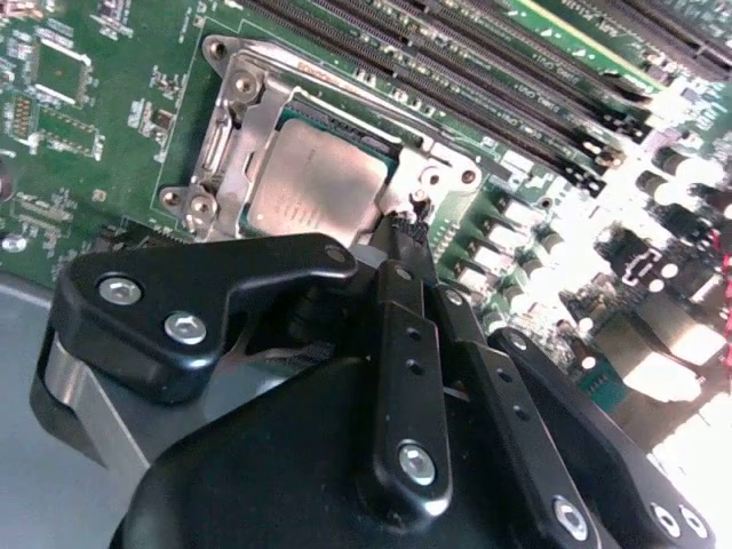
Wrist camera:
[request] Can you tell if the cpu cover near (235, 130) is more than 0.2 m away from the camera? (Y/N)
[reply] N
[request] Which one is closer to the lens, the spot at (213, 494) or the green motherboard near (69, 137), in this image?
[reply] spot at (213, 494)
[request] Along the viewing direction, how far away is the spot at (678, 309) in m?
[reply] 0.173
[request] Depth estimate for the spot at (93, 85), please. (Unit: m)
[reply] 0.150
